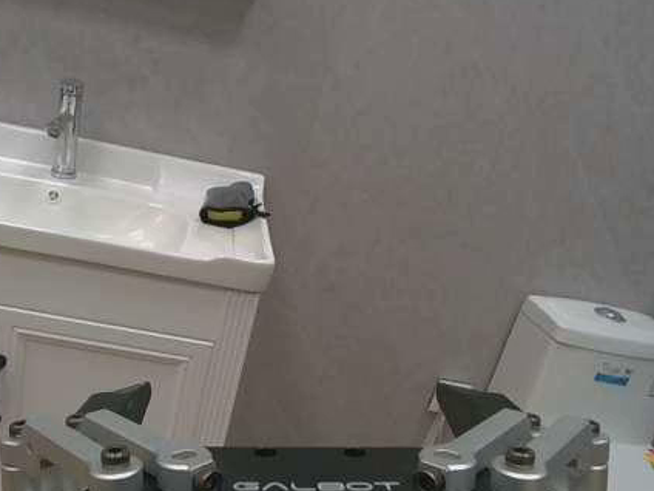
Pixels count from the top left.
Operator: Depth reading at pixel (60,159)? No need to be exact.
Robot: 1.1 meters.
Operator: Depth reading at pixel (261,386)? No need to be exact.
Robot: 1.5 meters.
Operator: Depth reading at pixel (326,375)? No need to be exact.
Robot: 1.5 meters.
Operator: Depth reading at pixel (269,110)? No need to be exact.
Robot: 1.2 meters.
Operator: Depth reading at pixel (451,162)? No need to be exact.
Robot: 1.3 meters.
